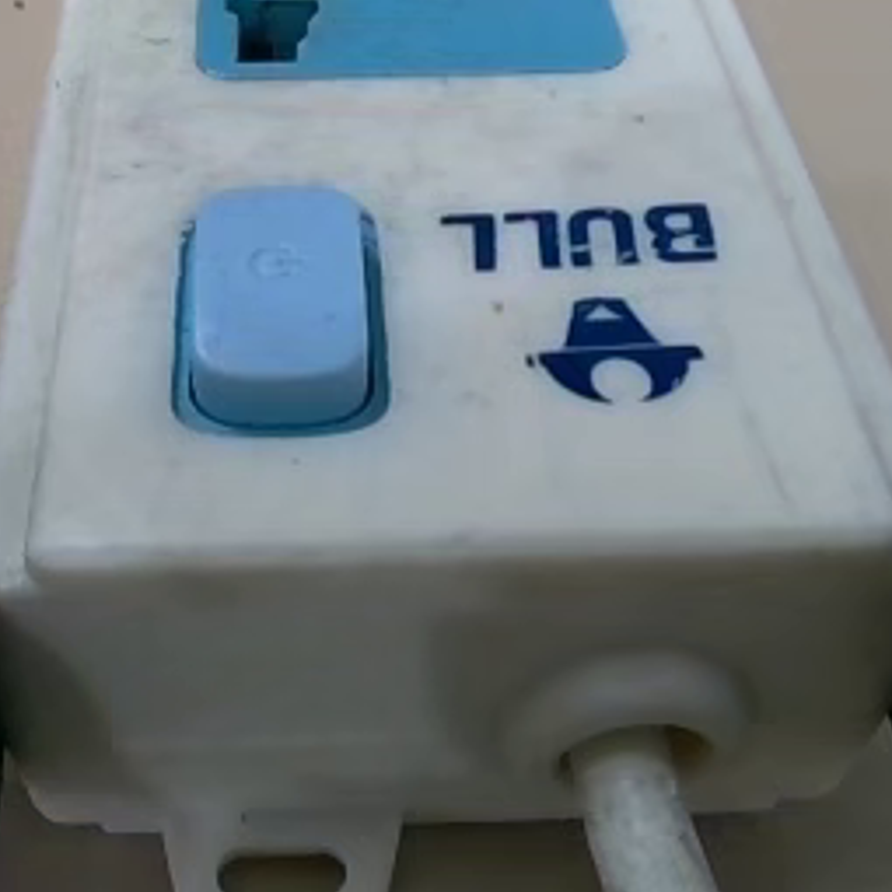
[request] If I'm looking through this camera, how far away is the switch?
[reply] Approx. 3 inches.
